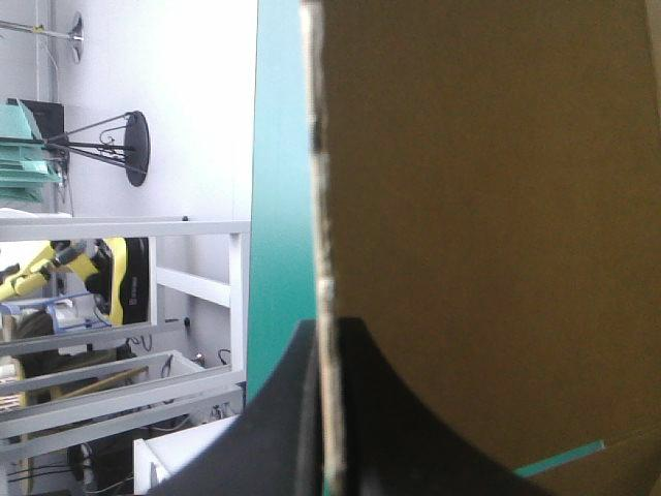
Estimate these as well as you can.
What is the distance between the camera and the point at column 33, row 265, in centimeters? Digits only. 287.2
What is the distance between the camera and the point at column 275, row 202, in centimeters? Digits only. 52.7
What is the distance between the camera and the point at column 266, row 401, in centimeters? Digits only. 8.2
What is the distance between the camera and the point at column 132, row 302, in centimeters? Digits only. 264.9
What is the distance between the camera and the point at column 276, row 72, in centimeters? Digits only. 52.5
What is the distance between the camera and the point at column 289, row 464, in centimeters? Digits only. 6.4
